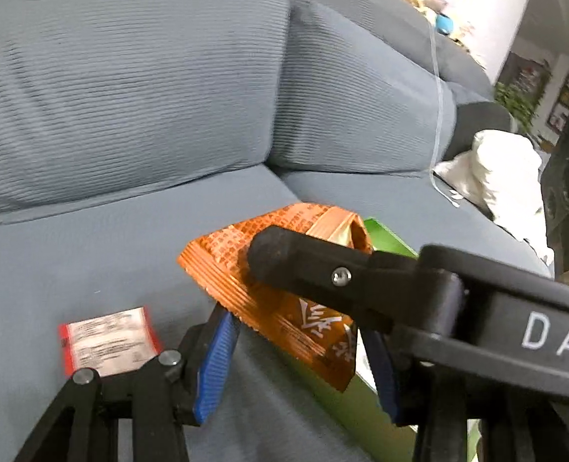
I'd like the distance from the camera to the point at (372, 173). [centimeters] 73.6
Guess how far the point at (475, 42) is from the lens. [centimeters] 114.3
Please compare the point at (256, 95) and the point at (182, 106) and say which is nearer to the camera. point at (182, 106)
how far the point at (182, 106) from the point at (256, 95)
[centimeters] 14.4
Can you tell how far the point at (194, 421) is from the camera, in centimeters? 6.1
Quick check: how far is the point at (254, 341) from the point at (475, 42), in centimeters? 172.5
I need to know: is the point at (254, 341) over 40 centimetres from the camera? (Y/N) N
